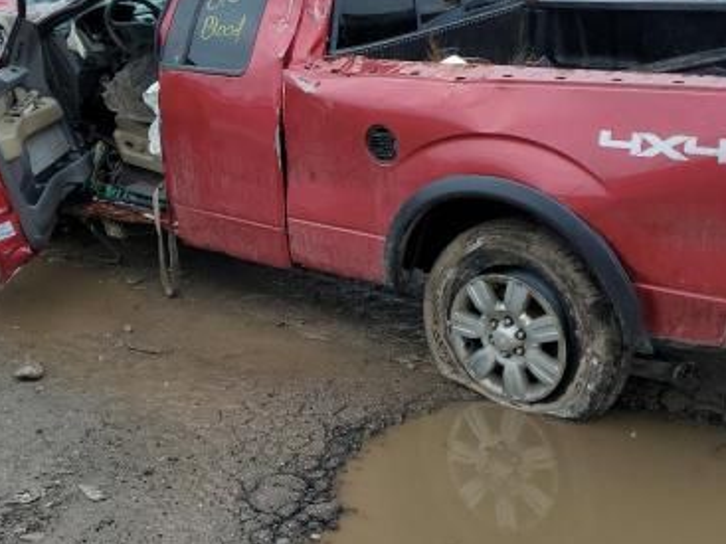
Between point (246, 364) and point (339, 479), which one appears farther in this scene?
point (246, 364)

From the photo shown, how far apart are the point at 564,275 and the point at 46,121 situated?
9.91 feet

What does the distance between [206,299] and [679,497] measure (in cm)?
271

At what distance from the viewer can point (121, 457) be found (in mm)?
3712

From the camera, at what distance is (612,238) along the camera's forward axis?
3448mm

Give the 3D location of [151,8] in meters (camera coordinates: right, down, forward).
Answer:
(-1.22, -1.51, 5.78)

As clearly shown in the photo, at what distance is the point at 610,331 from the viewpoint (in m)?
3.62

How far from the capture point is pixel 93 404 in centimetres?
414

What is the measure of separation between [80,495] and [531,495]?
1505mm

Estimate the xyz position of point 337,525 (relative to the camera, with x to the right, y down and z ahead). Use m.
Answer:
(-0.08, 0.81, 3.31)

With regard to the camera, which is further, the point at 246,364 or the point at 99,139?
the point at 99,139

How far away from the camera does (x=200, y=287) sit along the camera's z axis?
5.46 metres

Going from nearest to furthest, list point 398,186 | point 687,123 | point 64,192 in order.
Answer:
1. point 687,123
2. point 398,186
3. point 64,192

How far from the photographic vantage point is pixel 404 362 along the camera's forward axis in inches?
178

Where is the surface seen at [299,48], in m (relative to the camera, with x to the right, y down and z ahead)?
(-0.27, -0.95, 4.24)

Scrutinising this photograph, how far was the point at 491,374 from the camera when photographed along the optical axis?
399 centimetres

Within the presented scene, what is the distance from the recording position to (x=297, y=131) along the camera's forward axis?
424 cm

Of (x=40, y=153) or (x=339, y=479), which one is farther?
(x=40, y=153)

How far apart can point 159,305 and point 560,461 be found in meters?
2.40

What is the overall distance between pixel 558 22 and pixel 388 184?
7.00 ft

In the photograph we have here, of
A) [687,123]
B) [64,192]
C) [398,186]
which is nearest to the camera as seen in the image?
[687,123]

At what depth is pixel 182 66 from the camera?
4.60 metres

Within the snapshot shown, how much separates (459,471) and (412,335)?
1.29 m
